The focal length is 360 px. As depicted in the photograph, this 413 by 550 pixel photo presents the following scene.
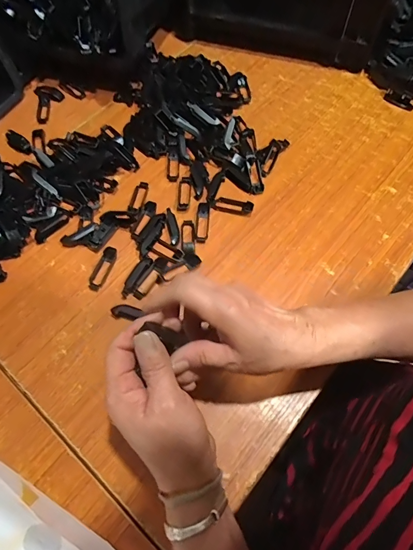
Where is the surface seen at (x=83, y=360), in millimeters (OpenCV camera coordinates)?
(-138, 96, 397)

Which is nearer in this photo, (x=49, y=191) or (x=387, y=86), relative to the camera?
(x=49, y=191)

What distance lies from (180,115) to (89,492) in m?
0.482

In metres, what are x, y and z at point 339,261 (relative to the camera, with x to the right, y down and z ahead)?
(0.164, -0.016, 0.438)

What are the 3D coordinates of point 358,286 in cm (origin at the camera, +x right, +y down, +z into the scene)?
(18.1, 1.3, 42.4)

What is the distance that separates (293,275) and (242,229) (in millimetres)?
89

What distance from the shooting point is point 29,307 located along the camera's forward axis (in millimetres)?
427

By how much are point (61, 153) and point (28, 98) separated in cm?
16.8

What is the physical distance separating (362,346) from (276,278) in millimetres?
152

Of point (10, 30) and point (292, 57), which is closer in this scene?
point (10, 30)

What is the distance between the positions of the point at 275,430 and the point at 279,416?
0.014 meters

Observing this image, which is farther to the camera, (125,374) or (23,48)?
(23,48)

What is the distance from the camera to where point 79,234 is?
0.458m

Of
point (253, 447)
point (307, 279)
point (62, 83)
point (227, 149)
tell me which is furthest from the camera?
point (62, 83)

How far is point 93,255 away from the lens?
1.472ft

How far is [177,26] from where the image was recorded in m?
0.668

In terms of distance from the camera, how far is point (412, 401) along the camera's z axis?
25.5 cm

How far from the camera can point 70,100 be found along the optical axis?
1.890 feet

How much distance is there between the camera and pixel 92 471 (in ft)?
1.148

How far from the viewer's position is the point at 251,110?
558mm

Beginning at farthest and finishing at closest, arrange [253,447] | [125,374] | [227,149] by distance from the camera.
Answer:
[227,149], [253,447], [125,374]

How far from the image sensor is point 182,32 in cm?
67.3

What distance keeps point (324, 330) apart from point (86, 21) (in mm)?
519
